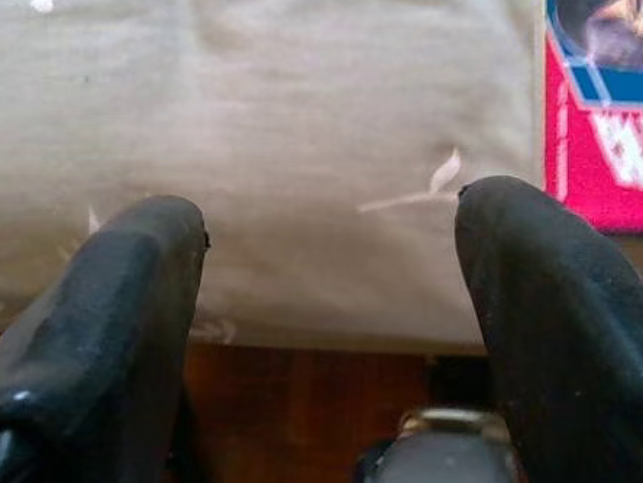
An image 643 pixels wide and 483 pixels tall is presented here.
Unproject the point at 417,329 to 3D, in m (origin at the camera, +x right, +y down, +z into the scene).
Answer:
(0.045, 0.042, 0.274)

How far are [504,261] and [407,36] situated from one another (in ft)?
0.632

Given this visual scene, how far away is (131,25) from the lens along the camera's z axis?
257 mm

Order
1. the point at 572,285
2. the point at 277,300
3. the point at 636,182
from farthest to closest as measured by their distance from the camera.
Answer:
1. the point at 277,300
2. the point at 636,182
3. the point at 572,285

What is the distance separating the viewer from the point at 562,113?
238 millimetres

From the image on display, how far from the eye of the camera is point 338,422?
2.339 ft

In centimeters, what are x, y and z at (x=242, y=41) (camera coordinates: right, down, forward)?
(-3.5, -8.8, 25.4)

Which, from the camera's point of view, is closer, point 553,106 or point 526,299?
point 526,299

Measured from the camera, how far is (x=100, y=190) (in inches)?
10.20

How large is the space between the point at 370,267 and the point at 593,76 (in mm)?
123

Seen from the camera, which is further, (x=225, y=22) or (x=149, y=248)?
(x=225, y=22)

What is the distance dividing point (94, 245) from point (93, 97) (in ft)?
0.690

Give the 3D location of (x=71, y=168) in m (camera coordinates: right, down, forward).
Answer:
(-0.113, -0.032, 0.258)

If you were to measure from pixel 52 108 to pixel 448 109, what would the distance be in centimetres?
17.5

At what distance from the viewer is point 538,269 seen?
7.1 cm

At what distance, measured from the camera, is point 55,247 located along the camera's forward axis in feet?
0.885

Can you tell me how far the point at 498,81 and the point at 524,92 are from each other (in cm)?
1.2

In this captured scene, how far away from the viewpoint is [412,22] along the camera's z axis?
0.251 meters

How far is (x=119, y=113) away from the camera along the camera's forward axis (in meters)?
0.256

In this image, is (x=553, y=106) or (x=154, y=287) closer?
(x=154, y=287)

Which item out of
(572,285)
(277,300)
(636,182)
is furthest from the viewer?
(277,300)

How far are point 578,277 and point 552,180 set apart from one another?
0.607ft

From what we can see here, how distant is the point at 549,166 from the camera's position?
23.7 cm
